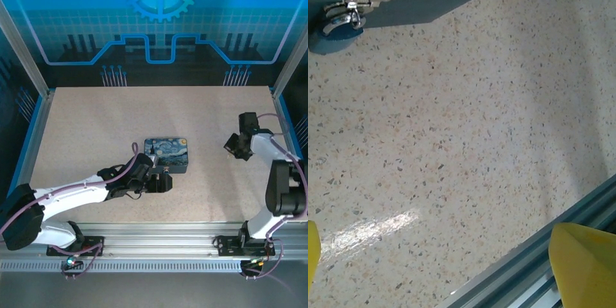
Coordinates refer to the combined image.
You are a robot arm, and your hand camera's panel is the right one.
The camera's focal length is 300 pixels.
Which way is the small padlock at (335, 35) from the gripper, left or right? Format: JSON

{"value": "left"}

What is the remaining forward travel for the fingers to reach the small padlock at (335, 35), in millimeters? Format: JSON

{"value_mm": 85}

